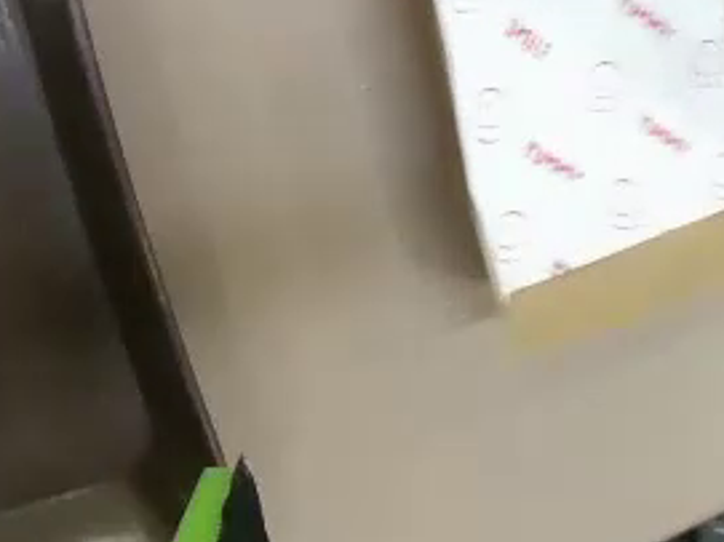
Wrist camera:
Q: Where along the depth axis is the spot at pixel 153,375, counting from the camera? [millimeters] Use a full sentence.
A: The spot at pixel 153,375 sits 302 millimeters from the camera.
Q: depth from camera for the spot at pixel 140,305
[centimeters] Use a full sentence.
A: The estimated depth of the spot at pixel 140,305 from the camera is 29.0 centimeters.
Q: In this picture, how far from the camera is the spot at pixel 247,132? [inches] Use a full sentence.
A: The z-distance from the camera to the spot at pixel 247,132 is 11.5 inches.
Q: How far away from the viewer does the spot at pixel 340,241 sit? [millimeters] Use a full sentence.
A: The estimated depth of the spot at pixel 340,241 from the camera is 311 millimeters.
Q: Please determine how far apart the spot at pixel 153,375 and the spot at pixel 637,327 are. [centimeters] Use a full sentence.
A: The vector from the spot at pixel 153,375 to the spot at pixel 637,327 has a length of 17.6 centimeters.
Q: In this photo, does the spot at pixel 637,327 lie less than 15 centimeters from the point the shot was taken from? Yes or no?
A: no
